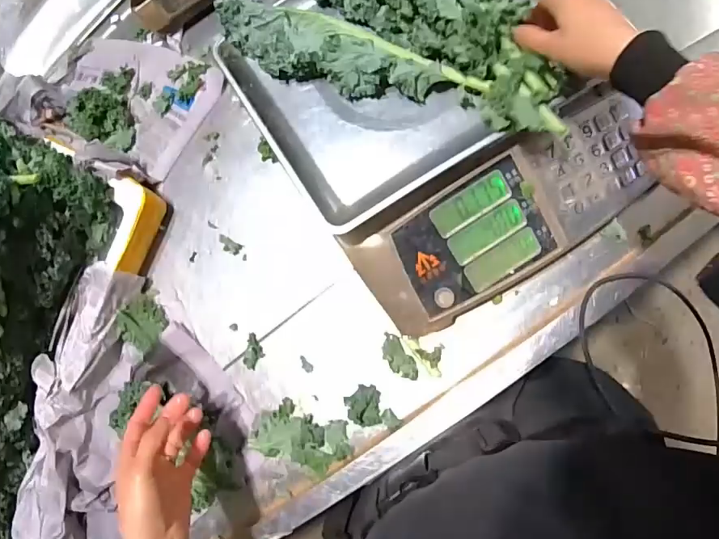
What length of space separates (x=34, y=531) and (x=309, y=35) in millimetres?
630

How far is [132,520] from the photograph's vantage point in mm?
324

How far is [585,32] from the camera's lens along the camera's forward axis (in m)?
0.288

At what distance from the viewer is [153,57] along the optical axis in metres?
0.595

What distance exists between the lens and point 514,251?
0.437m

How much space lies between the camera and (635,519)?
0.178 metres

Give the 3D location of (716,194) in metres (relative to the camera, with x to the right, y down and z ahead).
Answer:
(0.207, -0.053, 0.236)

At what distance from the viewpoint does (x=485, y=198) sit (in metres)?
0.423

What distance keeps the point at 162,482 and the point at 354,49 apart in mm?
396

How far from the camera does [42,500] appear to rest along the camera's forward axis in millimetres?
463

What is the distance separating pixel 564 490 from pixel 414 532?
94 mm

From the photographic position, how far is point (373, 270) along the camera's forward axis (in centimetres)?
43.0

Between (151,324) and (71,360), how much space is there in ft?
0.342

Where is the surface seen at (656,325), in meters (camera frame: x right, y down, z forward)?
(0.803, 0.130, 1.172)

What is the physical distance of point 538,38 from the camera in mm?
326

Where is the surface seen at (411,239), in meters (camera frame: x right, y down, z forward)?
(0.044, -0.026, 0.423)
